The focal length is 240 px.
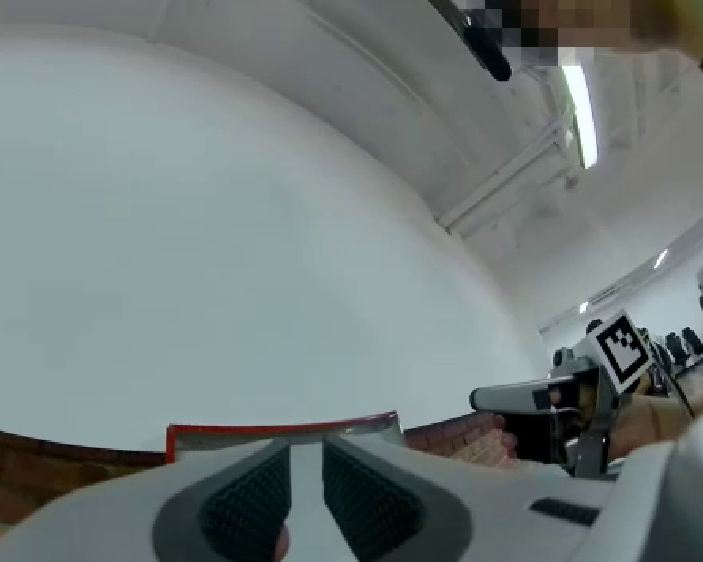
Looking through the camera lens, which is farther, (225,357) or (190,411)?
(225,357)

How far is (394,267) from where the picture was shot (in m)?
0.790

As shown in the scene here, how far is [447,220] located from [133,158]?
2059 millimetres

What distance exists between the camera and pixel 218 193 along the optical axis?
0.421m

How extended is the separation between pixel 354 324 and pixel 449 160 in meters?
1.999

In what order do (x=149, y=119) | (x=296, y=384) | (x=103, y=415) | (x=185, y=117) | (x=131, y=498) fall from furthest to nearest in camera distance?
(x=185, y=117)
(x=149, y=119)
(x=296, y=384)
(x=103, y=415)
(x=131, y=498)

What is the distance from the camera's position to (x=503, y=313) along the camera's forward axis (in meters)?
2.197

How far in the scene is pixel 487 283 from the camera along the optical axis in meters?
2.302

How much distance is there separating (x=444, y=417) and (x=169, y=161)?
2.814 feet

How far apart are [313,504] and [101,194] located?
0.541m

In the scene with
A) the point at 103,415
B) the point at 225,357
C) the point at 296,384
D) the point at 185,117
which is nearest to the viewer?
the point at 103,415

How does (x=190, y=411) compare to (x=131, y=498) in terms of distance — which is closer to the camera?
(x=131, y=498)

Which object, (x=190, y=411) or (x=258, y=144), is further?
(x=258, y=144)

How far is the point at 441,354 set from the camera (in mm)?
707

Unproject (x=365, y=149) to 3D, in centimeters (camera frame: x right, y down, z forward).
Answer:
(12.5, -96.3, 169.1)

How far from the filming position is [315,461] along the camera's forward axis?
0.252 meters

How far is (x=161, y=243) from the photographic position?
281 mm

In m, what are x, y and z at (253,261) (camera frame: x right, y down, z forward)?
(-0.166, -0.037, 0.387)

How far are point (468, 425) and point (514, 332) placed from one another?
5.780 feet

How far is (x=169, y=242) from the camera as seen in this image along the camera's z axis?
0.956ft

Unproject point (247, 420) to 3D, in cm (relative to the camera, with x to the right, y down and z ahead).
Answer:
(-12.1, 16.6, 23.4)

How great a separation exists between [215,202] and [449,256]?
145.7 centimetres

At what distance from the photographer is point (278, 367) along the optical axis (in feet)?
1.012
